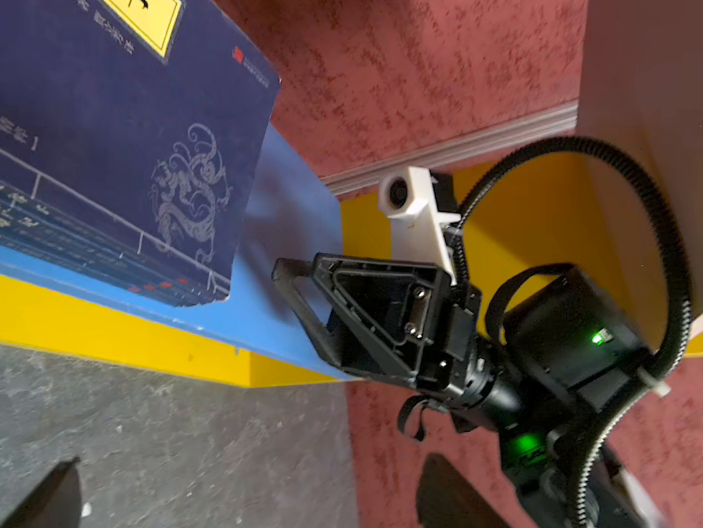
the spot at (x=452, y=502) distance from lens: 0.09 metres
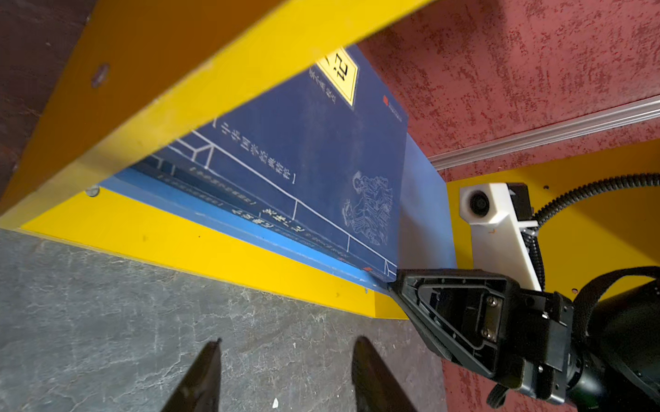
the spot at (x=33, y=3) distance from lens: 0.19 metres
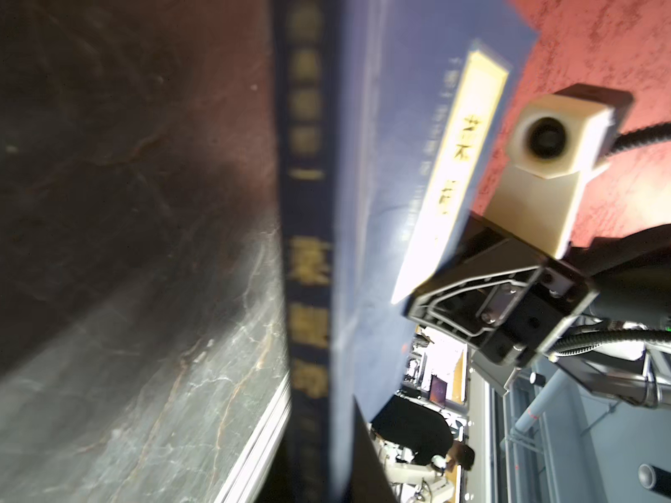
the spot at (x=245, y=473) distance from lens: 0.23 metres
